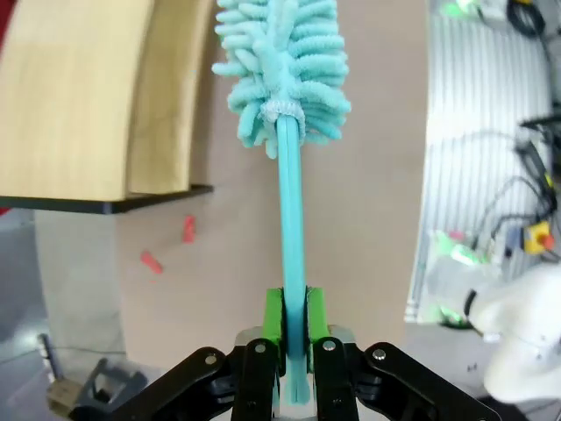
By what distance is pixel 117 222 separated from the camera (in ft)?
1.908

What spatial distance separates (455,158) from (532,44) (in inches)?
20.36

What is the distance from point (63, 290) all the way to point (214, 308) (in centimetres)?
156.5

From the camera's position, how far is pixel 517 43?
2.159 feet

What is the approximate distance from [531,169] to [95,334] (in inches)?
86.72

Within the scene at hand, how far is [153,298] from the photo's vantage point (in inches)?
23.64

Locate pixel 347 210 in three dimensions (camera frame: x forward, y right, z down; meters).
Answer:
(0.578, 0.113, -0.012)

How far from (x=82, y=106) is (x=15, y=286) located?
7.300ft

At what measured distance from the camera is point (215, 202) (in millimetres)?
576

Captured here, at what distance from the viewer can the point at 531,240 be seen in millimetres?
679

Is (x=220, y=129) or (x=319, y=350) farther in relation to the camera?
(x=220, y=129)

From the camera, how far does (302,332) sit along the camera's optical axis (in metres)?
0.133

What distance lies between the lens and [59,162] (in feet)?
0.755

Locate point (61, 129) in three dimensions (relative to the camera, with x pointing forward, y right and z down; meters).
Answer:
(0.226, -0.199, -0.077)

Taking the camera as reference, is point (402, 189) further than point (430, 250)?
No

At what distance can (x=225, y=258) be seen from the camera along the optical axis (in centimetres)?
58.9

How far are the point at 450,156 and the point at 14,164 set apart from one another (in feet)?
2.717

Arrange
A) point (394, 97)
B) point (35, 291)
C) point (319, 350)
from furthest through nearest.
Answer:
point (35, 291) > point (394, 97) > point (319, 350)

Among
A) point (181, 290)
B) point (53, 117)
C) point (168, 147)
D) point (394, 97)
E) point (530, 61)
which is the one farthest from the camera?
point (530, 61)

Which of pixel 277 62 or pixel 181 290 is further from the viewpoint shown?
pixel 181 290

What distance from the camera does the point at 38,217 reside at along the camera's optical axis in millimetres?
1503

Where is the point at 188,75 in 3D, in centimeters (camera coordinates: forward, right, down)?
(39.2, -13.2, -19.2)

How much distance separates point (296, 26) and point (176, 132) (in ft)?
1.013
